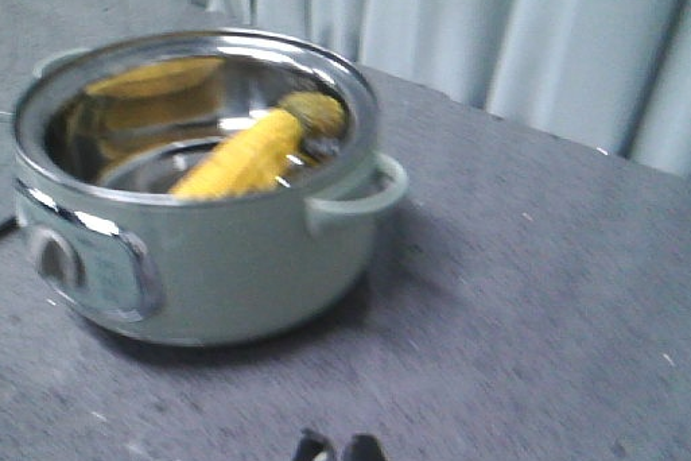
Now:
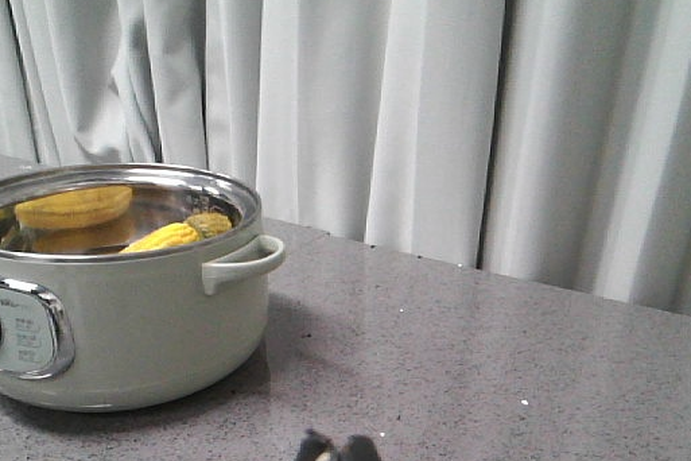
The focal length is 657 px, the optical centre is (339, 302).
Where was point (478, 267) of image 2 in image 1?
[626, 155]
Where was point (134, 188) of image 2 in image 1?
[226, 59]
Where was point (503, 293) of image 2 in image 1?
[653, 196]
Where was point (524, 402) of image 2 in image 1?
[667, 358]
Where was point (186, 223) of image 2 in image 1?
[287, 109]
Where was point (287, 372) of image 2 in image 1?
[391, 299]
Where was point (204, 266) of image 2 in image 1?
[308, 204]
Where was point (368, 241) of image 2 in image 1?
[494, 111]
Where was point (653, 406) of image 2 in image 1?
out of view
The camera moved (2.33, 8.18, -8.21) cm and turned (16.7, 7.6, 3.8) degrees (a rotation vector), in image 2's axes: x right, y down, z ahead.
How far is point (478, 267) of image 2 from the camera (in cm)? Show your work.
In image 1: (626, 155)
Lens distortion: small
With the camera's turn undone = (626, 155) rotated by (-16.7, -7.6, -3.8) degrees = (518, 337)
Disparity in y = 337 − 267 = 70 px
Pixels from centre = 337 − 302 = 35 px
Depth = (focal length × move down − pixels from centre × move ahead) ÷ disparity = (657 × 8.18 − 35 × (-8.21)) ÷ 70 = (5374.26 − (-287.35)) ÷ 70 = 5661.61 ÷ 70 = 80.9 cm
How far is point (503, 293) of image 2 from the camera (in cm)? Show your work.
In image 1: (653, 196)
Lens distortion: small
With the camera's turn undone = (653, 196) rotated by (-16.7, -7.6, -3.8) degrees = (548, 373)
Disparity in y = 373 − 293 = 80 px
Pixels from centre = 373 − 302 = 71 px
Depth = (focal length × move down − pixels from centre × move ahead) ÷ disparity = (657 × 8.18 − 71 × (-8.21)) ÷ 80 = (5374.26 − (-582.91)) ÷ 80 = 5957.17 ÷ 80 = 74.5 cm
